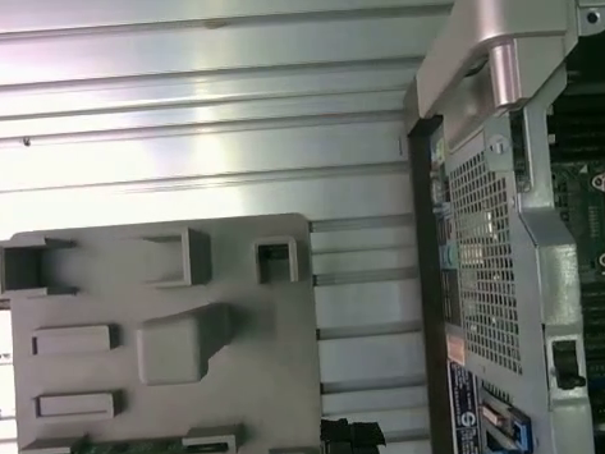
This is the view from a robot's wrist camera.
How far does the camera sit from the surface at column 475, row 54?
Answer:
around 22.9 centimetres
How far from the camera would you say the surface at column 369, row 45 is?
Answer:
around 38.6 centimetres
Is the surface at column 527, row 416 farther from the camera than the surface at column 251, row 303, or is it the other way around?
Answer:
the surface at column 251, row 303
